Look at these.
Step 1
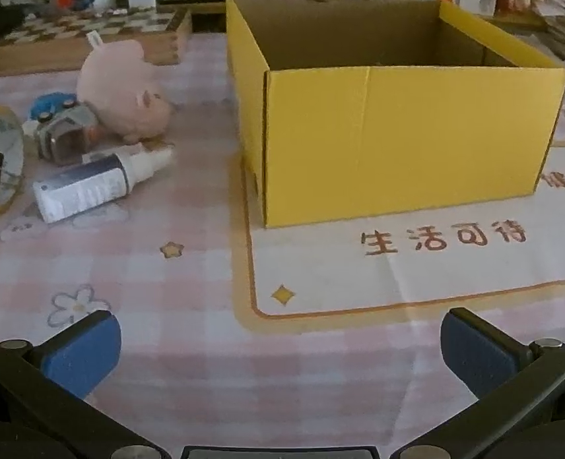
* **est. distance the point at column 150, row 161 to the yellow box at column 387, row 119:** 19 centimetres
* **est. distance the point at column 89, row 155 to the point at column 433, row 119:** 28 centimetres
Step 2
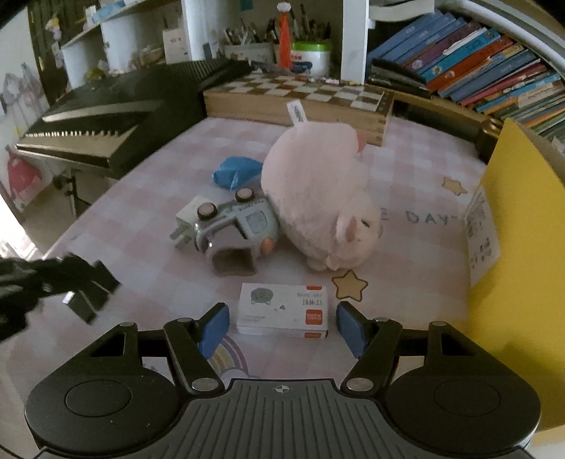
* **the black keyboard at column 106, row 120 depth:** 42 centimetres
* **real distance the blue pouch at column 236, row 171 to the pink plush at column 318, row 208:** 11 centimetres
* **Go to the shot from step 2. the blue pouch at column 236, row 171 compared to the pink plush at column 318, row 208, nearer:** the pink plush
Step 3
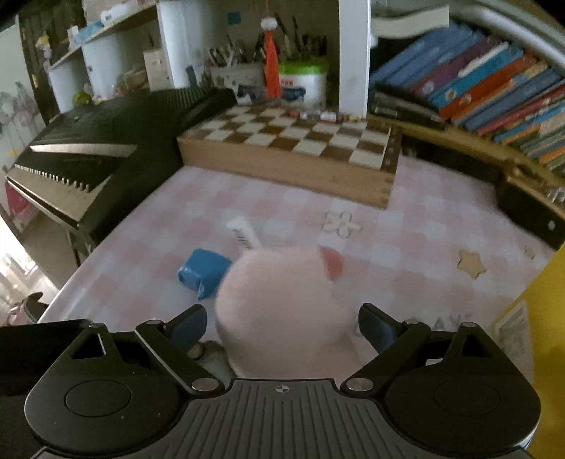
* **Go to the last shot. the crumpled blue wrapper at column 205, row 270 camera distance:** 20 centimetres
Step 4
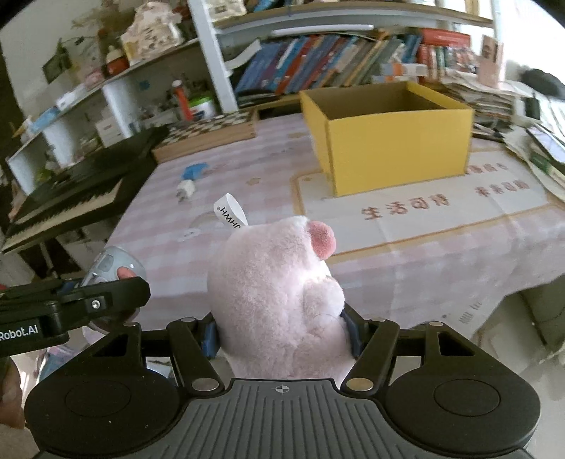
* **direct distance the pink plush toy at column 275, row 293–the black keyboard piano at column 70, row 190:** 94 centimetres
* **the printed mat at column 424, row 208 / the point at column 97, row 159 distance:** 98 centimetres
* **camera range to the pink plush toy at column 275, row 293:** 10 centimetres
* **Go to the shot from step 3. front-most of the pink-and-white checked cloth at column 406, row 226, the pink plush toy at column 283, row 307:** the pink plush toy
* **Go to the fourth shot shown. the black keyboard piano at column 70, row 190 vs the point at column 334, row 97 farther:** the black keyboard piano at column 70, row 190
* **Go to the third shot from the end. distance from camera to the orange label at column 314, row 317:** 15 centimetres
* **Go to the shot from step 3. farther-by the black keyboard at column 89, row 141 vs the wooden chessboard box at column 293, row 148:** 14 centimetres
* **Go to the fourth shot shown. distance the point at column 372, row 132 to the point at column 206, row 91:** 78 centimetres
